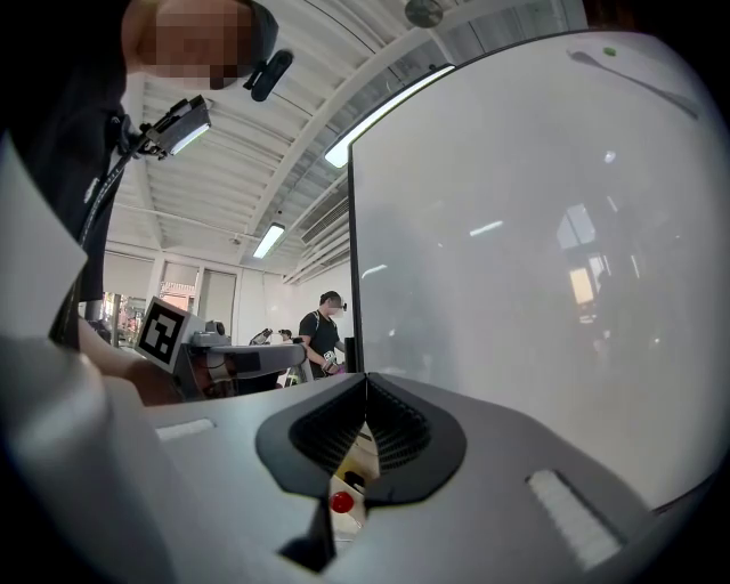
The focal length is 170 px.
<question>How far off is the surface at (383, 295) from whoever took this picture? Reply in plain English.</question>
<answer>Maybe 0.29 metres.</answer>
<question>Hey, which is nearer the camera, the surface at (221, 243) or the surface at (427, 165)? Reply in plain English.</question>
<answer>The surface at (427, 165) is nearer.</answer>
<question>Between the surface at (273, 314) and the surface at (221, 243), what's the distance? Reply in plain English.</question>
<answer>Approximately 1.92 metres.</answer>
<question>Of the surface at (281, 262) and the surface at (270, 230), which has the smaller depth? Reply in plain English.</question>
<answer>Should be the surface at (270, 230).</answer>
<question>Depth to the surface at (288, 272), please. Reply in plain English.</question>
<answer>3.81 metres from the camera.</answer>
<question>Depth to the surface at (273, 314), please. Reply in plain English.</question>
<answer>Around 3.76 metres.</answer>
